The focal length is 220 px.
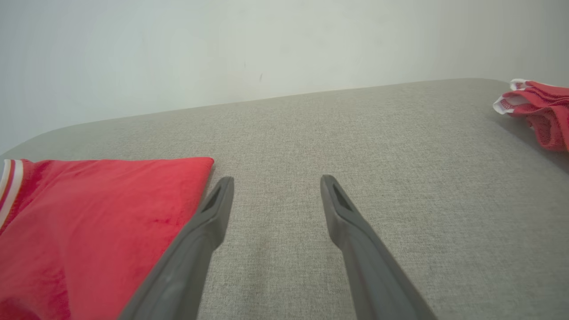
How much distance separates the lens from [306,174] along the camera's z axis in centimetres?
21.2

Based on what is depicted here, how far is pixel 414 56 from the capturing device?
50.4 centimetres

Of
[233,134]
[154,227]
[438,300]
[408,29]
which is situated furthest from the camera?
[408,29]

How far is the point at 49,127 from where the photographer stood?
0.683 m

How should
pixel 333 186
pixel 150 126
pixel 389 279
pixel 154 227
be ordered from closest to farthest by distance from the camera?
pixel 389 279
pixel 333 186
pixel 154 227
pixel 150 126

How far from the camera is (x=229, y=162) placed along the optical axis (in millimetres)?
241

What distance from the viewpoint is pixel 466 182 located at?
0.181m

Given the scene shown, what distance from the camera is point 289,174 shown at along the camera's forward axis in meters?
0.215

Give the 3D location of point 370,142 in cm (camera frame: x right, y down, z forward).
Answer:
(9.3, -3.8, 23.8)

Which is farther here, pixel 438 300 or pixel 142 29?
pixel 142 29

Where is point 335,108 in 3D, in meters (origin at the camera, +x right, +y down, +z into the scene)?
(0.073, -0.100, 0.317)

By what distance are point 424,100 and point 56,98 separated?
955 mm

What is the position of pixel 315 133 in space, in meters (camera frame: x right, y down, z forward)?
(0.037, -0.053, 0.266)

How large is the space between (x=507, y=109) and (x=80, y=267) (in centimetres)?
40.7

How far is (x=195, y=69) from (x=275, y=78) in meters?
0.209

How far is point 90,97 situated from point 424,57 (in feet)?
2.979

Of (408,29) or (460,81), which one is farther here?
(408,29)

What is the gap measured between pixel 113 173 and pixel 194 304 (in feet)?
0.655

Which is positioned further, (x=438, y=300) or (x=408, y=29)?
(x=408, y=29)

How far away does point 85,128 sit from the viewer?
1.343 ft

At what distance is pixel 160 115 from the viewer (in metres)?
0.404

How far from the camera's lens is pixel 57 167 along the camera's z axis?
0.745ft

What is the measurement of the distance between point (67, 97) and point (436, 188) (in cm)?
92.6
